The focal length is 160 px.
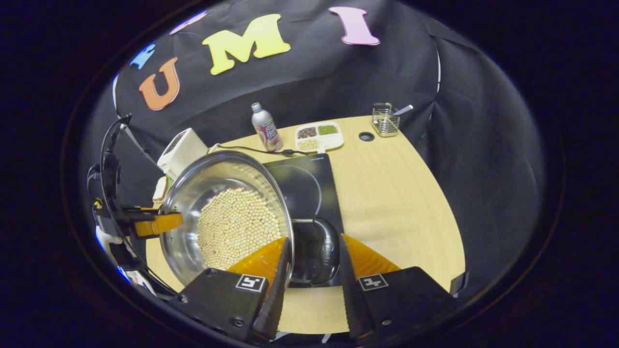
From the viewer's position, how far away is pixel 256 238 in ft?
0.66

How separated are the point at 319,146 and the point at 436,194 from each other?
368 millimetres

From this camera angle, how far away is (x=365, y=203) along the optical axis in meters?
0.33

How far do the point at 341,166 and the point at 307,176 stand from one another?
0.354ft

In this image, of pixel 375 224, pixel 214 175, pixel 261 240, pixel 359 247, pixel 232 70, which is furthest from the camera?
pixel 232 70

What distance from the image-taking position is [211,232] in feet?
0.71

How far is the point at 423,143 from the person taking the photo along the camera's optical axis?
76.6cm

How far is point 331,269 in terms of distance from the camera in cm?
10.9

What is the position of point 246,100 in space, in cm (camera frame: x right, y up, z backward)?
(-28.1, 38.4, -56.6)

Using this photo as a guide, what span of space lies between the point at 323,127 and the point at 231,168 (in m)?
0.39

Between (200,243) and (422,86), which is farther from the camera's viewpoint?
(422,86)

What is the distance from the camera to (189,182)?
222 millimetres

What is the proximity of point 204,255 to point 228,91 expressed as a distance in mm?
688

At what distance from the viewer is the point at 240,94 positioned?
53.3 centimetres

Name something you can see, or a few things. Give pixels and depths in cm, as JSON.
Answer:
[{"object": "pot", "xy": [202, 178], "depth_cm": 23.3}, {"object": "cooktop", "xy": [310, 183], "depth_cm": 34.3}]

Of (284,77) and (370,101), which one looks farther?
(370,101)

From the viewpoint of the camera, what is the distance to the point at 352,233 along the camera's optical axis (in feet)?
0.94

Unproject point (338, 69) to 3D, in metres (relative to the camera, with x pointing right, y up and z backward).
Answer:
(0.114, 0.499, -0.477)
